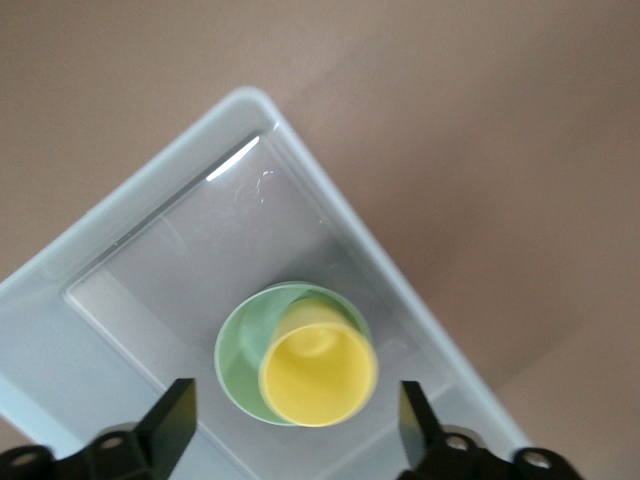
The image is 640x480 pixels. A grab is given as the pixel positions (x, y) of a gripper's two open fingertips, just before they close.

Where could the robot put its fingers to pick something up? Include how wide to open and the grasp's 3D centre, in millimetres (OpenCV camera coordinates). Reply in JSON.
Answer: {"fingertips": [[453, 396], [489, 374]], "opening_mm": 32, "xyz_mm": [114, 108, 294]}

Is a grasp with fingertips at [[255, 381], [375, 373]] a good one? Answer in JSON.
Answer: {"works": true}

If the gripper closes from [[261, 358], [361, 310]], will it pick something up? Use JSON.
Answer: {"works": true}

